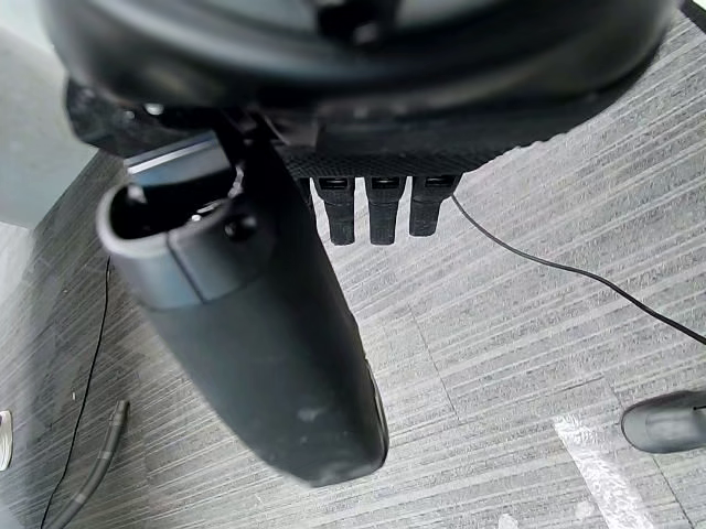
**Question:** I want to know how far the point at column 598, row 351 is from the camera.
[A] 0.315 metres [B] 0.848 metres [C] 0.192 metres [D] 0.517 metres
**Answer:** D

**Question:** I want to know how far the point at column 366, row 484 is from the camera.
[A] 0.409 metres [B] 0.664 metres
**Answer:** B

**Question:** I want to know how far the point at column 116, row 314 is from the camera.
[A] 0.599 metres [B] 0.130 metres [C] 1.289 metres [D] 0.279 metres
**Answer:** C

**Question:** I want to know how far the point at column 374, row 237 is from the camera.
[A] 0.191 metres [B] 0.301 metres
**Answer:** A

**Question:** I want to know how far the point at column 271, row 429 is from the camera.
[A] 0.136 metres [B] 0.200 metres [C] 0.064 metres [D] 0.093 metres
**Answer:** C

